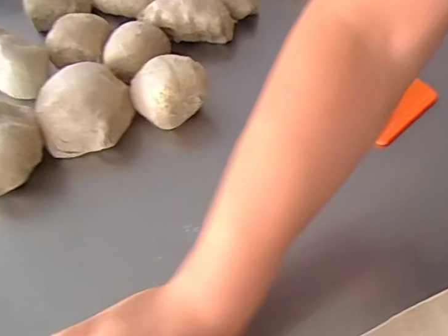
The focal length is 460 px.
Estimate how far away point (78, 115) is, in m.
0.506
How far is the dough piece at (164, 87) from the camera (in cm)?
53.9
